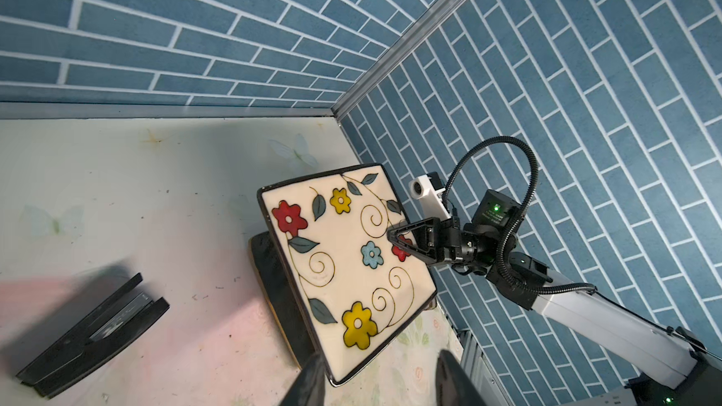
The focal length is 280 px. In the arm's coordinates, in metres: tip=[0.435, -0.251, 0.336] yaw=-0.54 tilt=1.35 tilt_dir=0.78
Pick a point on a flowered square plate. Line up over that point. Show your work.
Flowered square plate: at (360, 285)
Spot straight below the gripper: below the picture
Error right in the picture ≈ 0.147 m
Error up in the picture ≈ 0.142 m
Picture right, in the arm's axes = (cos(yaw), sin(yaw)) = (cos(-0.54), sin(-0.54)) = (0.858, -0.514)
Picture up, in the arm's axes = (-sin(yaw), cos(yaw)) = (0.514, 0.858)
Move = error right · picture right + error up · picture up = 0.147 · (0.858, -0.514) + 0.142 · (0.514, 0.858) = (0.199, 0.046) m
New position = tip + move = (0.435, -0.251) + (0.199, 0.046) = (0.634, -0.205) m
Distance to move = √(0.199² + 0.046²) = 0.204 m
Already lined up (within 0.02 m)? 0.204 ≥ 0.02, so no
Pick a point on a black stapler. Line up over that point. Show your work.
Black stapler: at (112, 327)
Spot straight below the gripper: below the picture
Error right in the picture ≈ -0.054 m
Error up in the picture ≈ 0.073 m
Picture right, in the arm's axes = (cos(yaw), sin(yaw)) = (cos(-0.54), sin(-0.54)) = (0.858, -0.514)
Picture up, in the arm's axes = (-sin(yaw), cos(yaw)) = (0.514, 0.858)
Move = error right · picture right + error up · picture up = -0.054 · (0.858, -0.514) + 0.073 · (0.514, 0.858) = (-0.009, 0.090) m
New position = tip + move = (0.435, -0.251) + (-0.009, 0.090) = (0.426, -0.161) m
Distance to move = √((-0.009)² + 0.090²) = 0.090 m
Already lined up (within 0.02 m)? 0.090 ≥ 0.02, so no
